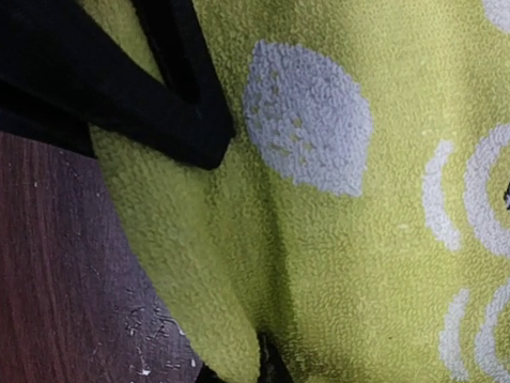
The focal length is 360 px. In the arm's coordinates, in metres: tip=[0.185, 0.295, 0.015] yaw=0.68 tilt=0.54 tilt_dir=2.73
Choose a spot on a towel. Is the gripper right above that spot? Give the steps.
Towel: at (381, 224)
Going straight down, the gripper lands at: (244, 360)
Gap right in the image ≈ 0.034 m
Gap up in the image ≈ 0.039 m
Image right, in the arm's axes = (cos(yaw), sin(yaw)) = (cos(0.68), sin(0.68)) = (0.778, 0.629)
Image up, in the arm's axes = (-sin(yaw), cos(yaw)) = (-0.629, 0.778)
Move = gap right * image right + gap up * image up = 0.034 * (0.778, 0.629) + 0.039 * (-0.629, 0.778) = (0.002, 0.052) m
Goal = tip + move = (0.185, 0.295) + (0.002, 0.052) = (0.187, 0.347) m
Length of the move = sqrt(0.002^2 + 0.052^2) = 0.052 m
Lined up (within 0.02 m)? 0.052 >= 0.02, so no
